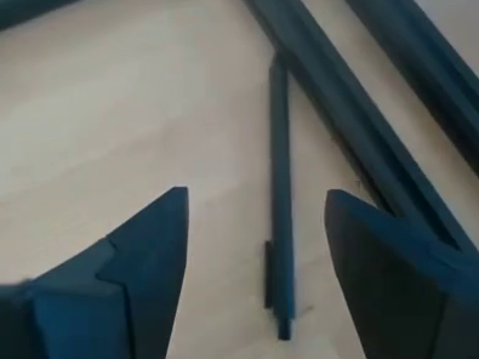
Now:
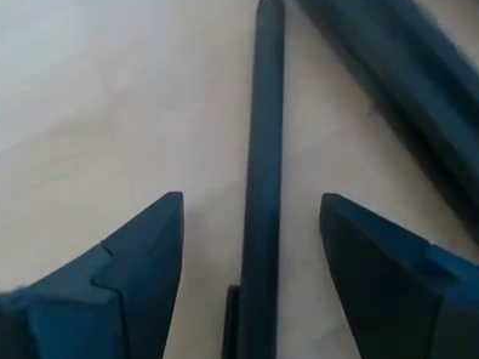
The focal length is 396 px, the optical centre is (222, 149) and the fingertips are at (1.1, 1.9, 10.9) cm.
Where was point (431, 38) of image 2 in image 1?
[364, 102]
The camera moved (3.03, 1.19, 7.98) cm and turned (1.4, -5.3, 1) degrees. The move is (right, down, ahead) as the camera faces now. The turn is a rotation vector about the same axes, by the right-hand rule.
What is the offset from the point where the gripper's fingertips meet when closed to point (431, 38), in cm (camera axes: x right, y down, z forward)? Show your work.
In image 1: (364, 102)
Lens distortion: small
Without the rotation = (364, 102) rotated by (-1.4, 5.3, -1) degrees = (406, 107)
Parallax in y = 107 - 38 = 69 px
Pixels from centre = 107 - 149 = -42 px
Depth = (focal length * move down - pixels from centre * move ahead) / parallax = (396 * 1.19 - (-42) * 7.98) / 69 = (471.24 - (-335.16)) / 69 = 806.4 / 69 = 11.7 cm
Right of the camera = (x - centre x) * depth / focal length = (431 - 222) * 11.7 / 396 = 6.2 cm
Down from the camera = (y - centre y) * depth / focal length = (38 - 149) * 11.7 / 396 = -3.3 cm
From the fingertips = (right, down, depth) - fingertips = (6.2, -3.3, 11.7) - (1.1, 1.9, 10.9) = (5.1, -5.2, 0.8) cm
Between the fingers? no
